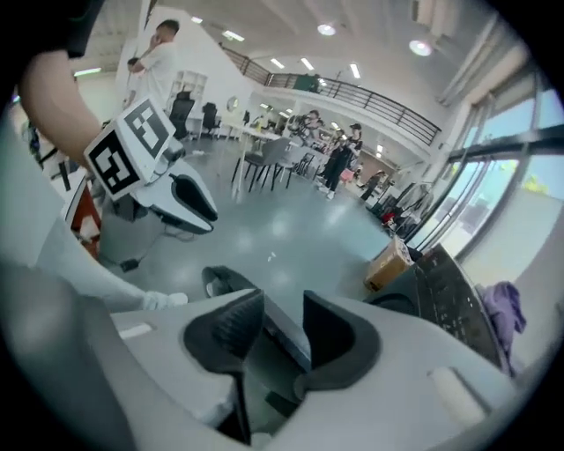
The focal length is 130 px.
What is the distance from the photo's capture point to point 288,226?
1.469 m

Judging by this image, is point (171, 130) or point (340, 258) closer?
point (171, 130)

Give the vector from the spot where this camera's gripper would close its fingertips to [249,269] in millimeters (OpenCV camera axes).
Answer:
(-220, 271, 816)

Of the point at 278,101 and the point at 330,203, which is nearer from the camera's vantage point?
the point at 330,203

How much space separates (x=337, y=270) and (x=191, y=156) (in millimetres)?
2889

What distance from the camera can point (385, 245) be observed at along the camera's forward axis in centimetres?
207.1

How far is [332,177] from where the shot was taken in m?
2.823

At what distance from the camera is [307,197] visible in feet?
7.642

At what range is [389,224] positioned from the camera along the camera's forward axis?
2.599m

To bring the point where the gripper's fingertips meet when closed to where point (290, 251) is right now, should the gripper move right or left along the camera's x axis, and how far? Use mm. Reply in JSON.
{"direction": "right", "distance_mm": 90}

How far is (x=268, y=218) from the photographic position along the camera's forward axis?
1446mm

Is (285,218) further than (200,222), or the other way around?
(285,218)

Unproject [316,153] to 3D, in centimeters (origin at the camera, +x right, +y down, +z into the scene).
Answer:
(89.1, -177.5, 304.9)

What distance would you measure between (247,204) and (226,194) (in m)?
0.303

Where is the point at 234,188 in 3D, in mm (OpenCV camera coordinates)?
(-619, -486, 1690)

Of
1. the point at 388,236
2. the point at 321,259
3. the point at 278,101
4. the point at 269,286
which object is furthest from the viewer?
the point at 278,101

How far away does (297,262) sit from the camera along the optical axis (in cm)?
112.7

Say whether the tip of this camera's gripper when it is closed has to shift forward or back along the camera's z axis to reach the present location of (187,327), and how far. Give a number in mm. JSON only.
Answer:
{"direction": "back", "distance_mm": 55}

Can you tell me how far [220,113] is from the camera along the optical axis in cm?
291.5

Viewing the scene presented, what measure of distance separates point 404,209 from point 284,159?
106.03 inches

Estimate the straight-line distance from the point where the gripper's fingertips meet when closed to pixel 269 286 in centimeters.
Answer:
85.7

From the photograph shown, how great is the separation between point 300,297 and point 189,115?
12.904 feet

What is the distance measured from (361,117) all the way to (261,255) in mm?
4983

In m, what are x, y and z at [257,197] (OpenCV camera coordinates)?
(-0.307, -0.350, 1.708)

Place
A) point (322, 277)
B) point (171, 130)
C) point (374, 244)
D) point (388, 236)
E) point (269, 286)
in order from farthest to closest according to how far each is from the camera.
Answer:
point (388, 236)
point (374, 244)
point (322, 277)
point (269, 286)
point (171, 130)

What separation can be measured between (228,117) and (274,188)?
3042mm

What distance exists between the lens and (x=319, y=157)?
10.134 ft
